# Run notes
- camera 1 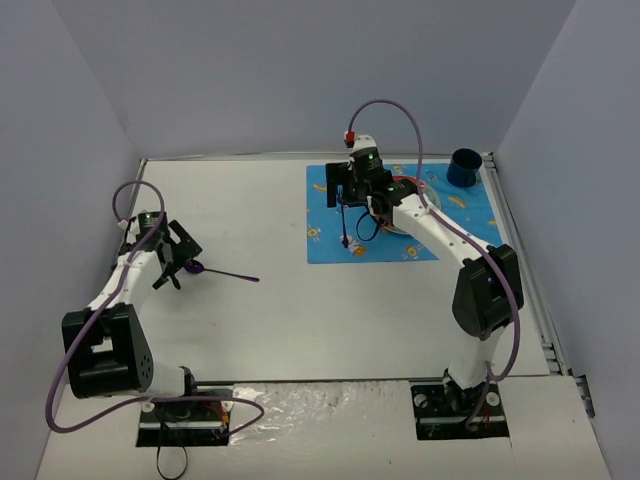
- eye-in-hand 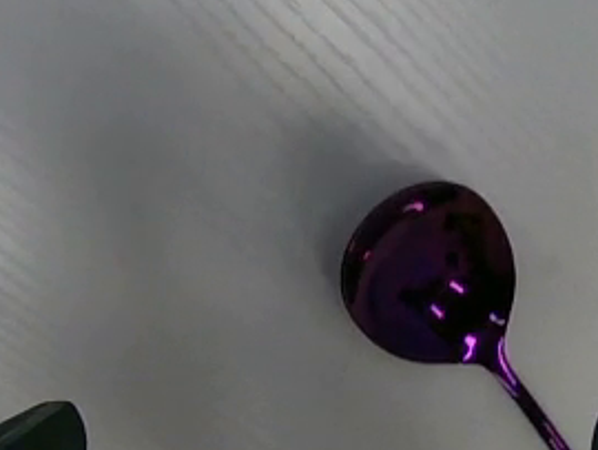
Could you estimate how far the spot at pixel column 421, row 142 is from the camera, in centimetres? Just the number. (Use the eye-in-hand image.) 19.6
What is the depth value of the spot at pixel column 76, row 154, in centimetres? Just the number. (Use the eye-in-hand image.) 18.7
